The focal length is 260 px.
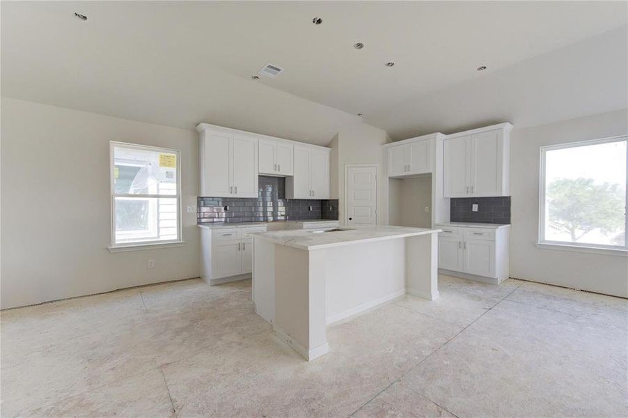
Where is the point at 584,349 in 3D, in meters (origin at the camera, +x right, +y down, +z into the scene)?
(2.27, 1.18, 2.18)

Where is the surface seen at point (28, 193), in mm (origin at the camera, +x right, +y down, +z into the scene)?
(-3454, -189, 3137)

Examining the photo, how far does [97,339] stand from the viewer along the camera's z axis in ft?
7.75

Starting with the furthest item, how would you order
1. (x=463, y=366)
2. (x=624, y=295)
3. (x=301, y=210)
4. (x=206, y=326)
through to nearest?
1. (x=301, y=210)
2. (x=624, y=295)
3. (x=206, y=326)
4. (x=463, y=366)

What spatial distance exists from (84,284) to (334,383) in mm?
3632

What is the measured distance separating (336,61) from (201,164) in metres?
2.60

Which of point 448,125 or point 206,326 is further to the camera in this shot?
point 448,125

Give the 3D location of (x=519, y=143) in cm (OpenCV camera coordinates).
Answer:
(329, -105, 417)

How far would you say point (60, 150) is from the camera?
3320 millimetres

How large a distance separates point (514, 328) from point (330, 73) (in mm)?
3539

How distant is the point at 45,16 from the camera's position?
234cm

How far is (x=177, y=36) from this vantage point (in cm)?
267

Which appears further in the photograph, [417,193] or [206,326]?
[417,193]

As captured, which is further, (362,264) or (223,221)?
(223,221)

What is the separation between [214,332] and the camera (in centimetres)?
248

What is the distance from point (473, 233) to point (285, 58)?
148 inches

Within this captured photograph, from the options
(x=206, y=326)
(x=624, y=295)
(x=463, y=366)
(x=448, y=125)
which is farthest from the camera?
(x=448, y=125)

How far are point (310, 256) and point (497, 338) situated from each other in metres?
1.90

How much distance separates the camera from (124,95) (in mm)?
3367

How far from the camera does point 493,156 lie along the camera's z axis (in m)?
4.18

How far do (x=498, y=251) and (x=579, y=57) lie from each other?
8.48 feet

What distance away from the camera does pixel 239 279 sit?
422 centimetres

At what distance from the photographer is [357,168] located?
5.47 meters
